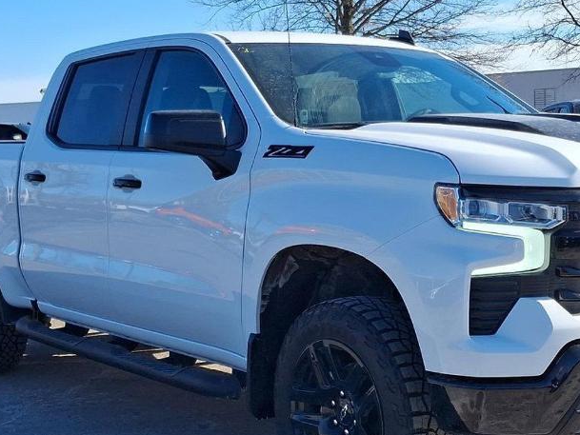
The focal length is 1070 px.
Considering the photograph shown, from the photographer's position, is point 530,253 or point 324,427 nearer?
point 530,253

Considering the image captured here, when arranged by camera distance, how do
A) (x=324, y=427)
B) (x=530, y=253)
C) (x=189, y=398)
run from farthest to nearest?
(x=189, y=398) > (x=324, y=427) > (x=530, y=253)

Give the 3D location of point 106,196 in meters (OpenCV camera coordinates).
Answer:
(-0.91, -0.10, 5.35)

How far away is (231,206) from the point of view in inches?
179

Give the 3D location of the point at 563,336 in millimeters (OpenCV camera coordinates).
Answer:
(895, 390, 3447)

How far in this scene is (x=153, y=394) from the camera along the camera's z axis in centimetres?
642

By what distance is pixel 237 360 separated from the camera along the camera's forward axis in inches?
183

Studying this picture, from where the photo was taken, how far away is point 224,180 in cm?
459

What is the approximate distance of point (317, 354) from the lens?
4.13 meters

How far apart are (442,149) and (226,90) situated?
4.66 feet

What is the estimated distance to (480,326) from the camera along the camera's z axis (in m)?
3.54

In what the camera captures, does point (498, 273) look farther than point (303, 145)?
No

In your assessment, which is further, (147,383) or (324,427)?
(147,383)

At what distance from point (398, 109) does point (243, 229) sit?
1.03 m

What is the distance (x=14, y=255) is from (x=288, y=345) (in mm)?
2658

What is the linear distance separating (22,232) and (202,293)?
1.89 meters

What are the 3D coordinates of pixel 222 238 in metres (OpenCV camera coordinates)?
(-0.29, 0.09, 4.58)

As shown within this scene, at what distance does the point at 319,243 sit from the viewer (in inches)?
160

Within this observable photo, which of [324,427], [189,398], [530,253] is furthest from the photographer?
[189,398]

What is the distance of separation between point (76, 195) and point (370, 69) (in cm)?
168

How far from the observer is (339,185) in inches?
158

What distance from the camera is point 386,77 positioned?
16.8ft

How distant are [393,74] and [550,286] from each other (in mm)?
1919
